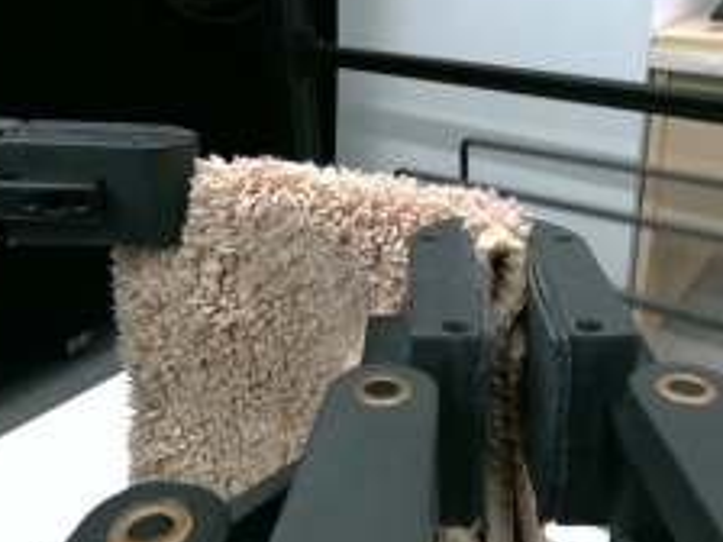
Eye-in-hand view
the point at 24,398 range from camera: 5 feet.
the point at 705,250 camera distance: 6 feet.
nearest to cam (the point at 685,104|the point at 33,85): The point at 685,104.
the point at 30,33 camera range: 4 feet.
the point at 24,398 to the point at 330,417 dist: 6 feet.
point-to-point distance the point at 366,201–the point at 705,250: 6 feet.
